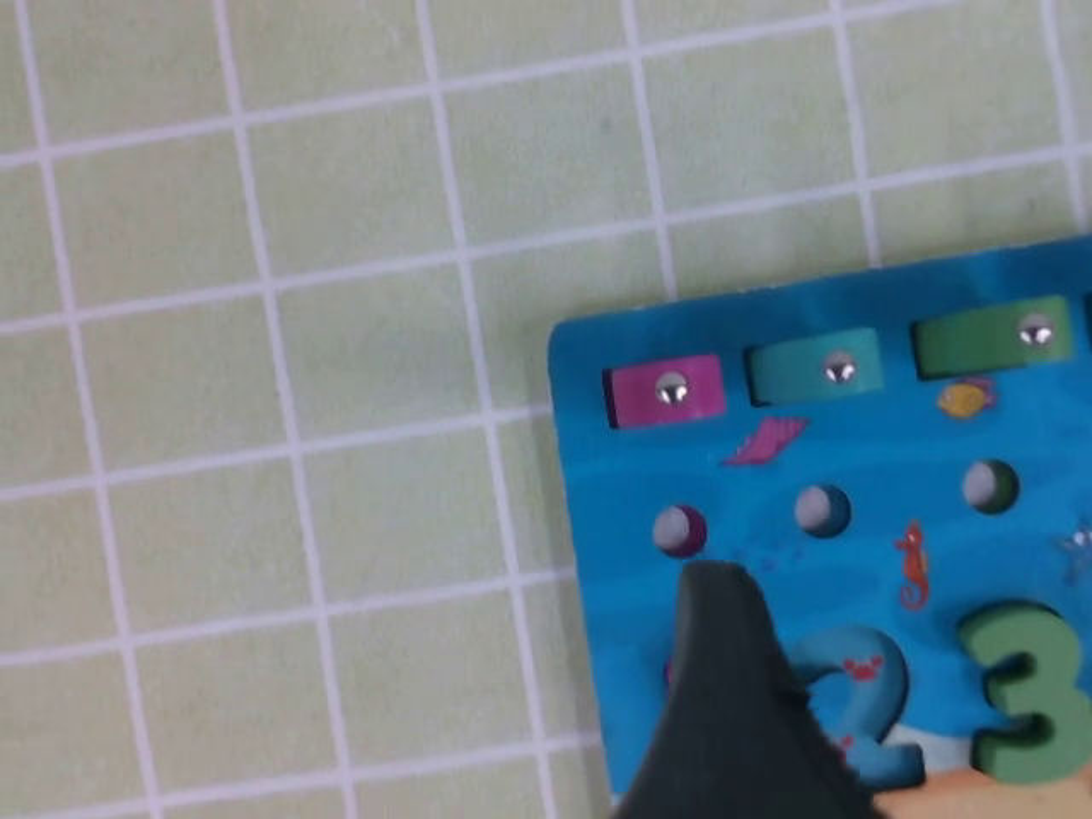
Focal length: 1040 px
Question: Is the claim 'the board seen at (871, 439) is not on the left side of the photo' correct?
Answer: yes

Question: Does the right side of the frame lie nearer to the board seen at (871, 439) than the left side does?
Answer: yes

